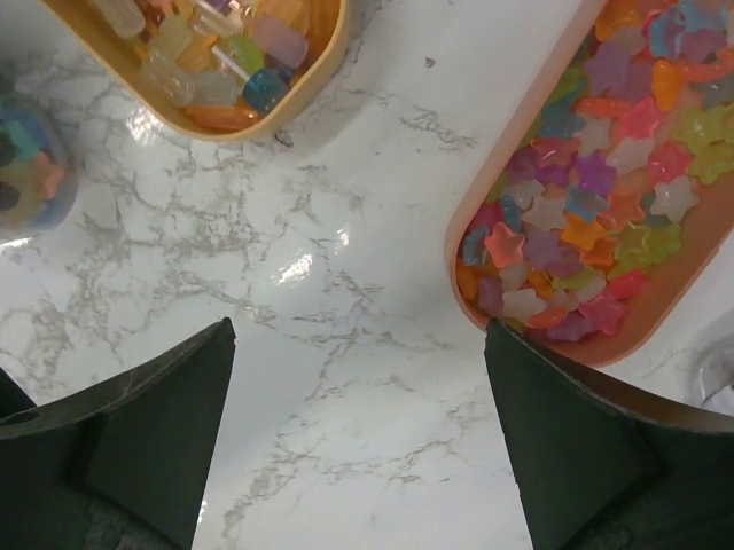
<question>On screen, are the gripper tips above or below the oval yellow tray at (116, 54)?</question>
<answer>Below.</answer>
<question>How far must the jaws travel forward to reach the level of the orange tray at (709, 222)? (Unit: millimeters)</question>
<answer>67</answer>
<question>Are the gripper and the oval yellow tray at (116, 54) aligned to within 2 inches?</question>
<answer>Nope.</answer>
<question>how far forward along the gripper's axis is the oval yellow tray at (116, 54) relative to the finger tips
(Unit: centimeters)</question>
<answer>12.4</answer>
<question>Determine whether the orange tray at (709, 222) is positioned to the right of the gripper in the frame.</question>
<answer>Yep.</answer>
